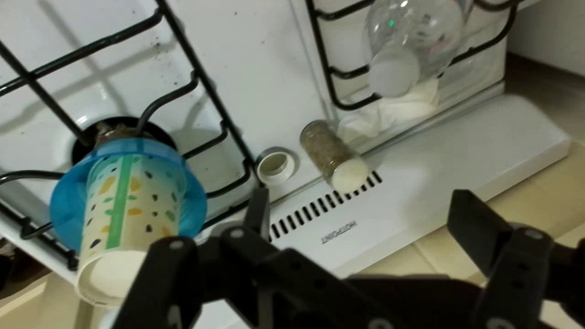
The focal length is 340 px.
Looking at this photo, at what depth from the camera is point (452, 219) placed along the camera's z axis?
6.18 inches

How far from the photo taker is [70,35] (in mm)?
283

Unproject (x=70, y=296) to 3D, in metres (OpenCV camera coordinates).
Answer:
(-0.373, 0.218, 0.558)

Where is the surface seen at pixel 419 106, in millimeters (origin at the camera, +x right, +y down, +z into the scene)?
(151, -72, 409)

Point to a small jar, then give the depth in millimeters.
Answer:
(326,150), 342 millimeters

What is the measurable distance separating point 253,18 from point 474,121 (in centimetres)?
31.9

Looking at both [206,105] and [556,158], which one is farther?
[556,158]

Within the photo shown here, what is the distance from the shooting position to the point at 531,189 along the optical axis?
415 millimetres

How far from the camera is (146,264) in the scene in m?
0.10

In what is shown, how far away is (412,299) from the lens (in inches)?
3.43

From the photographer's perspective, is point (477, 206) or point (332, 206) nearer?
point (477, 206)

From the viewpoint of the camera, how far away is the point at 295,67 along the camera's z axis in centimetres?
34.2

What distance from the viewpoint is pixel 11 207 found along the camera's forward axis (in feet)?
1.07

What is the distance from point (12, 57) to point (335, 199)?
329 millimetres

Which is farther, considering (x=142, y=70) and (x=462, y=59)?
(x=462, y=59)

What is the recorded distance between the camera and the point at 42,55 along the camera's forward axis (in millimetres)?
284

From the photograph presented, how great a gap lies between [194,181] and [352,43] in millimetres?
210

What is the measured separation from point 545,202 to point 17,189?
1.885 ft
